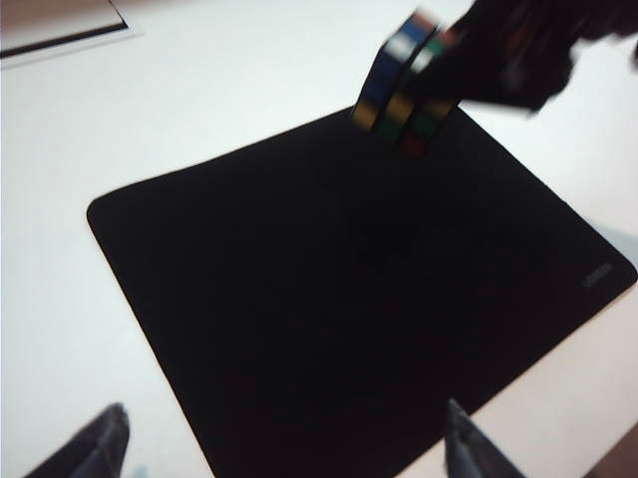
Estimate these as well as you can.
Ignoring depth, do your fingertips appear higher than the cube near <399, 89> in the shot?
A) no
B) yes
A)
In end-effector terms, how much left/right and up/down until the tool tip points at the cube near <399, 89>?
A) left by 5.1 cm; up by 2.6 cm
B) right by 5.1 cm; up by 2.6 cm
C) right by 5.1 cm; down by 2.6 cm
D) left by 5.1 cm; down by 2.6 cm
B)
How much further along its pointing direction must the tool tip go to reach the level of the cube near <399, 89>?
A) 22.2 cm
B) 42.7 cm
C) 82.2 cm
A)
